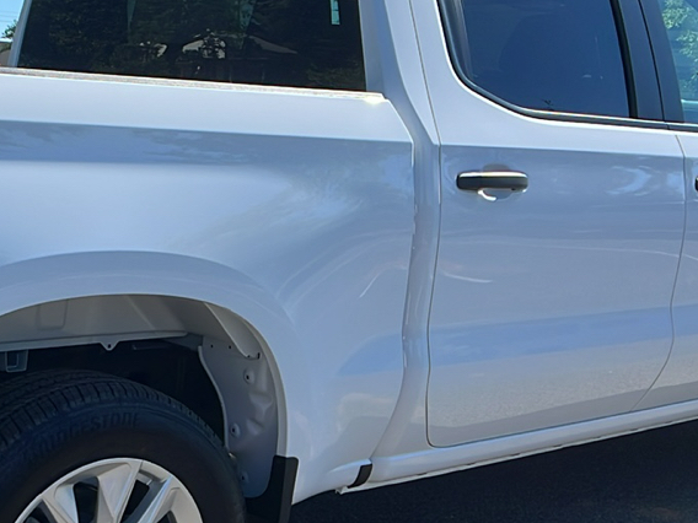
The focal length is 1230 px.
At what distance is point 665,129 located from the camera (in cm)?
388

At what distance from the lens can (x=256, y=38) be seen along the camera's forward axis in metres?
3.48

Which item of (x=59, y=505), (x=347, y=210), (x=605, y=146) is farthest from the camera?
(x=605, y=146)

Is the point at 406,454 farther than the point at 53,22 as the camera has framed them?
No

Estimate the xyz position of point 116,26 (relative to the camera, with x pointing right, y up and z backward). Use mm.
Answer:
(-743, 750, -3876)

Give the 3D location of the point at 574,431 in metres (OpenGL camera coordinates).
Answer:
(0.65, -0.50, -3.74)

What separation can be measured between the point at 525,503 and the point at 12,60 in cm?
245

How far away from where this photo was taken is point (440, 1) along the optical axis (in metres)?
3.33

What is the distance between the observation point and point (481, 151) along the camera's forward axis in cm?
321

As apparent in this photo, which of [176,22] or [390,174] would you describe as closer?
[390,174]

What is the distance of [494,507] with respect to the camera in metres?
4.48

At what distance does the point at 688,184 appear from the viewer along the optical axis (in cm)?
388

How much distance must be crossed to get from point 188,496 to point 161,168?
2.35ft

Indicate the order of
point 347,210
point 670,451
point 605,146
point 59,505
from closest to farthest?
point 59,505 < point 347,210 < point 605,146 < point 670,451

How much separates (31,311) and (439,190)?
1.08 meters

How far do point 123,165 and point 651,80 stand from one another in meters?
2.07

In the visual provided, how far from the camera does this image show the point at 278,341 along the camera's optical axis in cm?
278

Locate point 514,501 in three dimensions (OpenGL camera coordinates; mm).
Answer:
(586, -875, -4569)

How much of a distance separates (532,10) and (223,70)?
0.90 m

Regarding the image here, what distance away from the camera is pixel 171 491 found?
2596 mm

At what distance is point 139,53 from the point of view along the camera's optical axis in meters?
3.82

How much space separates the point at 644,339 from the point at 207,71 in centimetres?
151
